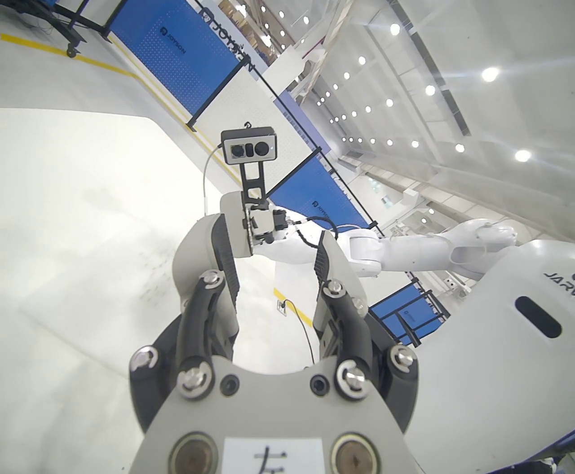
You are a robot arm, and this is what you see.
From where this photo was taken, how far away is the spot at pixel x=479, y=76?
Roughly 3.80 m.
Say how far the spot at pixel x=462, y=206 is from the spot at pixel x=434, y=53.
Around 3.81 m.
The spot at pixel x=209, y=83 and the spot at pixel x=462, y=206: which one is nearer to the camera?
That's the spot at pixel x=209, y=83.
